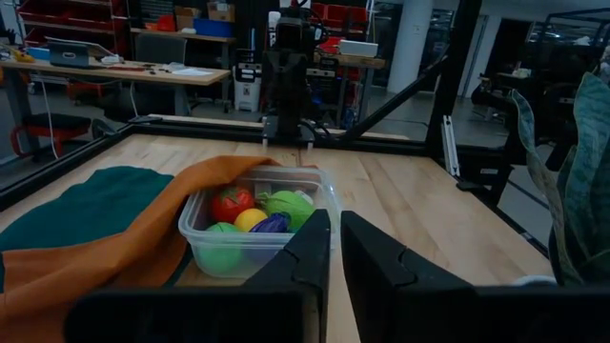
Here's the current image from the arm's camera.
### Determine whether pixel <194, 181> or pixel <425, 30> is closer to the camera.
pixel <194, 181>

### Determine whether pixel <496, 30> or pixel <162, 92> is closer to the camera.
pixel <162, 92>

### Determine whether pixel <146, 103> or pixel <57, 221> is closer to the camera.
pixel <57, 221>

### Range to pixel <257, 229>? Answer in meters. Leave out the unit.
0.32

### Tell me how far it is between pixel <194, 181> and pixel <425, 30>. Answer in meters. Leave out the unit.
5.46

